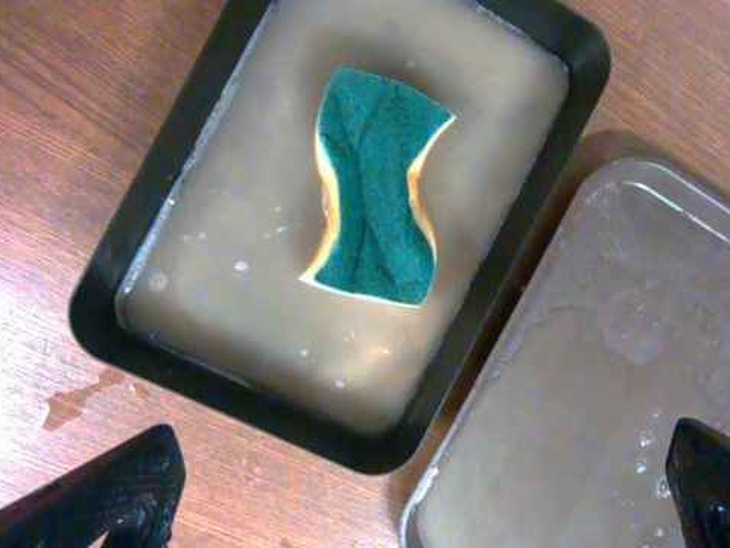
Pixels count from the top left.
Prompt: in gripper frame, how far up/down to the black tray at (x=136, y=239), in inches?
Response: For the arm to point straight at the black tray at (x=136, y=239), its up/down shift in the gripper frame is 0.9 in down.

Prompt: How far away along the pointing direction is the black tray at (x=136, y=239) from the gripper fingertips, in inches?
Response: 6.6 in from the fingertips.

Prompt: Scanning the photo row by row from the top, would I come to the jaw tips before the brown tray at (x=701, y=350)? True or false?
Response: False.

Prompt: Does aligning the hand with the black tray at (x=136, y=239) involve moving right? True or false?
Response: False.

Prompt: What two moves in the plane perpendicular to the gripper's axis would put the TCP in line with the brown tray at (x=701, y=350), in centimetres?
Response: The gripper should go 18.6 cm to the right and 12.0 cm down.

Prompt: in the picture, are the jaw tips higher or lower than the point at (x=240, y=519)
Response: In the picture, the jaw tips appear higher than the point at (x=240, y=519).

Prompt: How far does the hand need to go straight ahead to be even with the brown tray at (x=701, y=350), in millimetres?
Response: Approx. 206 mm.

